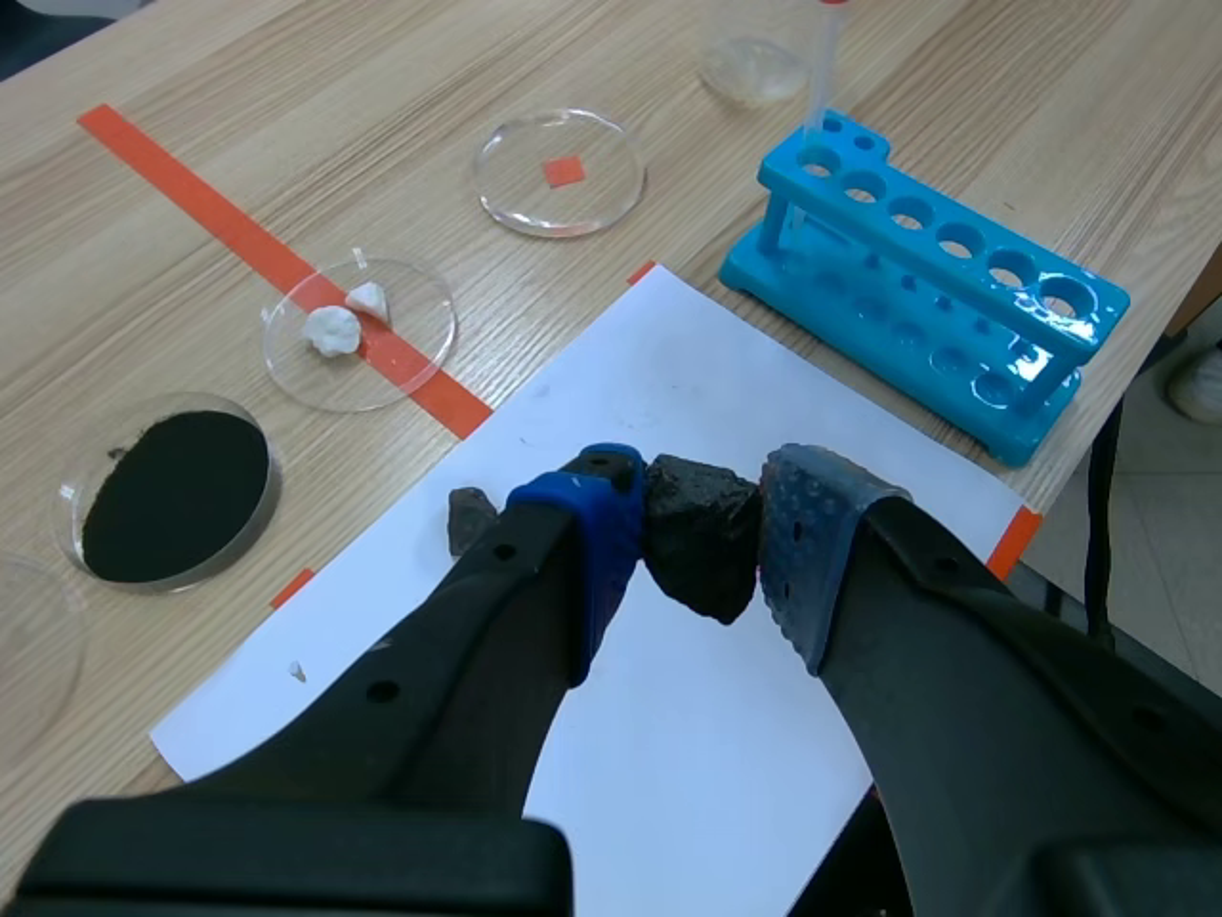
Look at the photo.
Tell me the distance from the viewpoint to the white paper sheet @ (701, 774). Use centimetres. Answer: Looks like 26.8 centimetres.
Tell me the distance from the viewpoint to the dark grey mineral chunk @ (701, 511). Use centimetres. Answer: Looks like 13.8 centimetres.
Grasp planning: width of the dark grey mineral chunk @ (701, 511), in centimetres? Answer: I'd say 2.1 centimetres.
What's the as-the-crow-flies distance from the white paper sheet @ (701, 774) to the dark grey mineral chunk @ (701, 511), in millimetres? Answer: My estimate is 166 millimetres.
